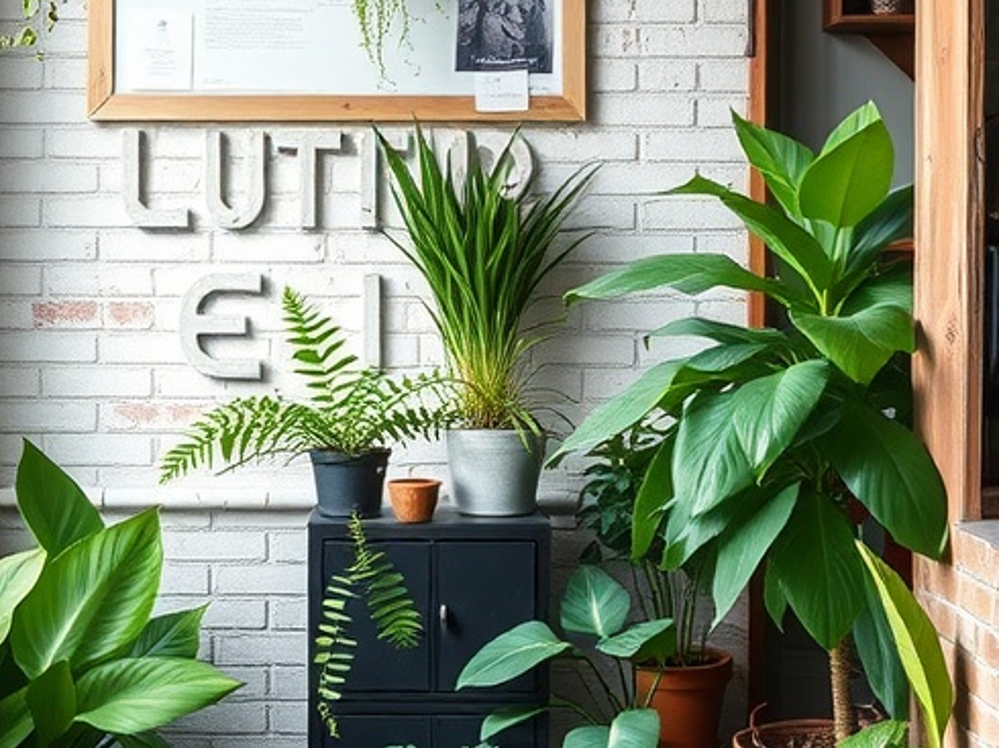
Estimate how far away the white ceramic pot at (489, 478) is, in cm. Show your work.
Edge pixels: (447, 470), (541, 470)
Real size ~ 18.0 cm
Size in pixels = 541 - 447 = 94 px
Focal length ~ 1790 px
Depth = focal length * real size / size in pixels = 1790 * 18.0 / 94 = 342.8 cm
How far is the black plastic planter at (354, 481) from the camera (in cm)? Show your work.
Edge pixels: (310, 455), (390, 455)
Real size ~ 15.0 cm
Size in pixels = 390 - 310 = 80 px
Depth = focal length * real size / size in pixels = 1790 * 15.0 / 80 = 335.6 cm
